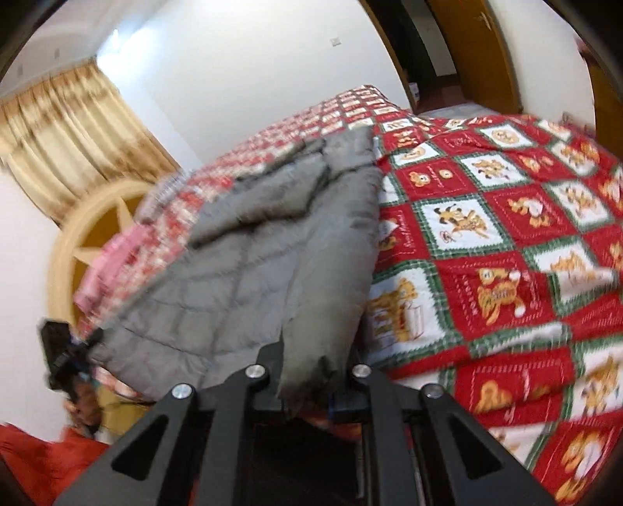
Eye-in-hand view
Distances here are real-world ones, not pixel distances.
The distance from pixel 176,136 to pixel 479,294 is 122.3 inches.
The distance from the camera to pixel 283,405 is 2.8 inches.
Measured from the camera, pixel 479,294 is 6.3 inches away.
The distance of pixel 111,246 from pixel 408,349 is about 58.4 inches.
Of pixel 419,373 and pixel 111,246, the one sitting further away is pixel 111,246.
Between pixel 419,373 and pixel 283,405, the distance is 4.8 inches.
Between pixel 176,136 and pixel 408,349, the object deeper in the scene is pixel 176,136.
